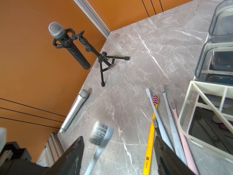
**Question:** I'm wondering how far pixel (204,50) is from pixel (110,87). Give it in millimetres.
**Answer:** 331 millimetres

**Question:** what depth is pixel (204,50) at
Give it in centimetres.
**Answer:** 15.9 centimetres

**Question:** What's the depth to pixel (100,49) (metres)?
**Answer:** 0.728 metres

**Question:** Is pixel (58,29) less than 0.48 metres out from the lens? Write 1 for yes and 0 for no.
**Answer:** 1

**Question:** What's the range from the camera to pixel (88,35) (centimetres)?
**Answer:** 66.0 centimetres

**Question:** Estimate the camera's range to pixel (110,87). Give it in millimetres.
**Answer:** 436 millimetres

